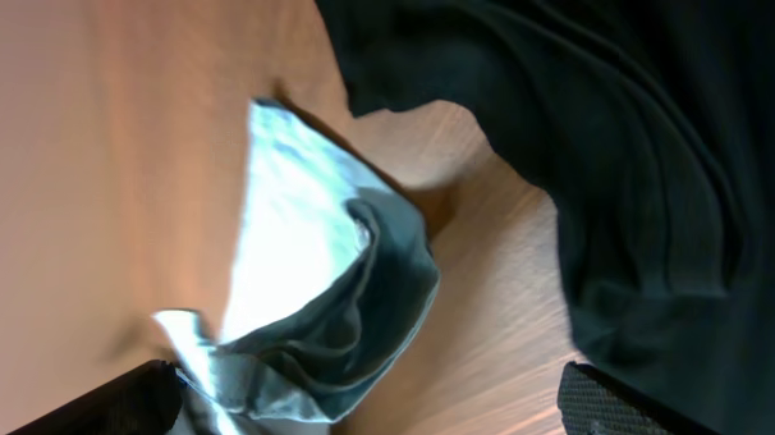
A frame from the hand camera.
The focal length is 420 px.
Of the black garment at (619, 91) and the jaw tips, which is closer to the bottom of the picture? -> The jaw tips
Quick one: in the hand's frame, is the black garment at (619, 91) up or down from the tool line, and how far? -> Up: 5.6 cm
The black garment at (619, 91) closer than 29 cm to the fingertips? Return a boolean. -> True
